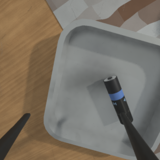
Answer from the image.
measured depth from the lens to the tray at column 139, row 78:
0.149 meters
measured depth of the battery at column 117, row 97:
0.141 meters
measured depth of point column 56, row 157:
0.205 meters
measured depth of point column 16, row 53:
0.169 meters
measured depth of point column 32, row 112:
0.189 meters
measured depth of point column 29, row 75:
0.174 meters
